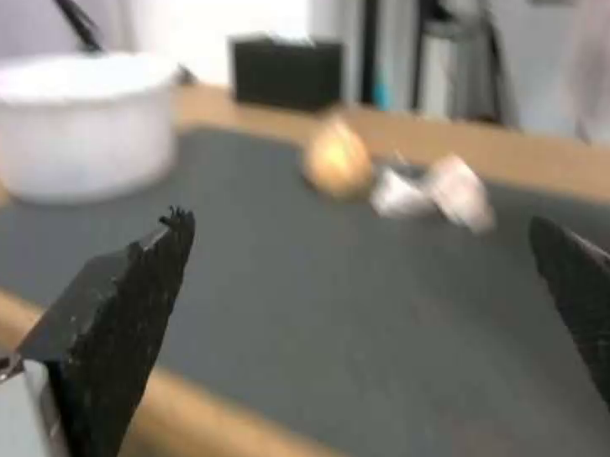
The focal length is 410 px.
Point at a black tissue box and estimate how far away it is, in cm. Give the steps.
Pixel: (279, 72)
Edges: (232, 68), (341, 78)
Span in the image = sqrt((341 - 232)^2 + (78 - 68)^2) = 109 px
Physical span ≈ 21.6 cm
Distance from the camera = focal length * physical span / span in the image = 410 * 21.6 / 109 = 81.2 cm
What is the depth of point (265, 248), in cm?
38.7
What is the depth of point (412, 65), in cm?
144.7
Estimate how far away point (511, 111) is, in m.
2.732
